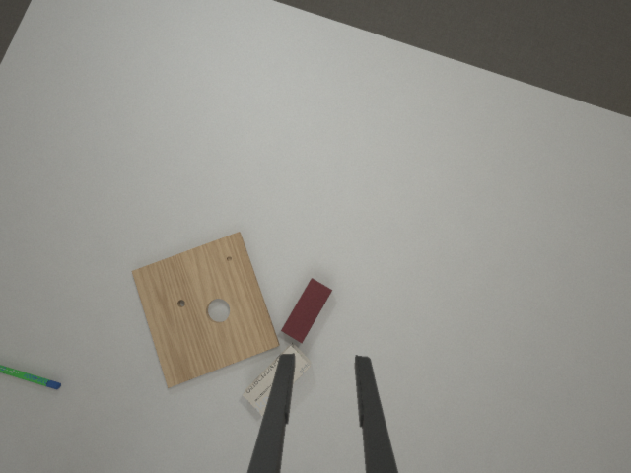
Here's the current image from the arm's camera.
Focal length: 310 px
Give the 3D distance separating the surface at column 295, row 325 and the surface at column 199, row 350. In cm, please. 13.0 centimetres
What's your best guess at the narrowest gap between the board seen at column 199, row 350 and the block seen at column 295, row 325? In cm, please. 1.0 centimetres
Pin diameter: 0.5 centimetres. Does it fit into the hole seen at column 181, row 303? yes
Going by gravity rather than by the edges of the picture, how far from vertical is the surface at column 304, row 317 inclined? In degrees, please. 90°
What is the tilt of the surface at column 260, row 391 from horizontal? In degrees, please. 0°
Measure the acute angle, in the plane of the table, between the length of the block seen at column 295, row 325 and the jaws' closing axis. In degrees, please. 61°
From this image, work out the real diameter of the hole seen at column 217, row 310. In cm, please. 3.2 centimetres
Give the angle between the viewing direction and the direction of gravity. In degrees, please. 6°
